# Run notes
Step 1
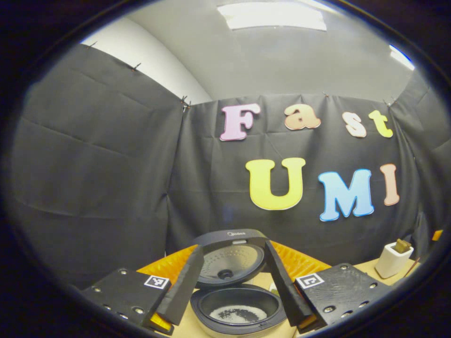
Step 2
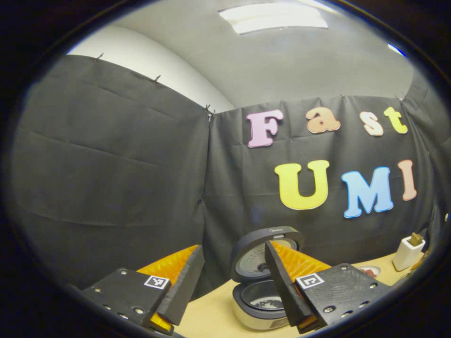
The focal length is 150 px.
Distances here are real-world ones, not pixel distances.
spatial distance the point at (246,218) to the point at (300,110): 100.7 centimeters
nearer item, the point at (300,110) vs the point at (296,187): The point at (296,187)
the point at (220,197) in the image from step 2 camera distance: 106.1 centimeters
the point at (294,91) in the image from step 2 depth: 222.9 centimeters
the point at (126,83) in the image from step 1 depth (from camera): 68.0 centimeters
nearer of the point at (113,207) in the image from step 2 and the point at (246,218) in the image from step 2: The point at (113,207) in the image from step 2
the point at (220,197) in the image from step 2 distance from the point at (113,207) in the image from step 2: 72.1 centimeters
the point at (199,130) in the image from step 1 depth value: 112.5 centimeters
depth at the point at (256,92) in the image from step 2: 253.2 centimeters
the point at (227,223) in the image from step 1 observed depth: 82.1 centimeters
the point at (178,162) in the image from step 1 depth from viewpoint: 106.4 centimeters
